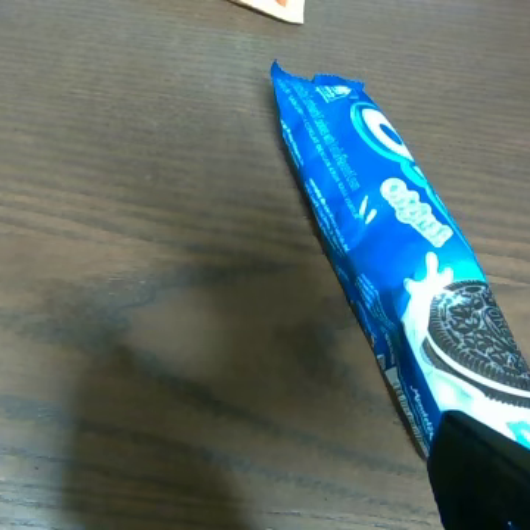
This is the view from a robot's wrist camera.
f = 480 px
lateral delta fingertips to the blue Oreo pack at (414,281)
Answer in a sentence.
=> Taken left-right from the claw, the blue Oreo pack at (414,281) is located 2.9 inches to the right.
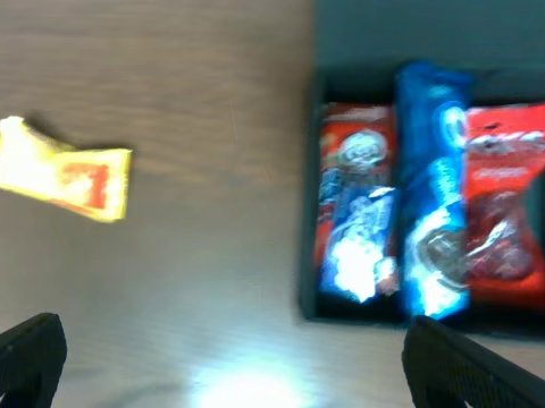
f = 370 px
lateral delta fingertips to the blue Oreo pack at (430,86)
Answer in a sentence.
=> Taken left-right from the claw, the blue Oreo pack at (430,86) is located 5.4 inches to the right.
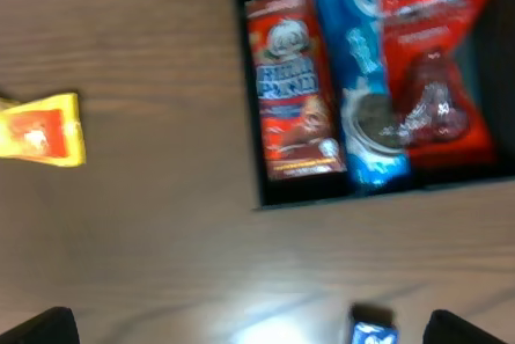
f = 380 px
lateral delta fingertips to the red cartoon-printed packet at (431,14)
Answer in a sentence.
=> Taken left-right from the claw, the red cartoon-printed packet at (431,14) is located 5.4 inches to the right.
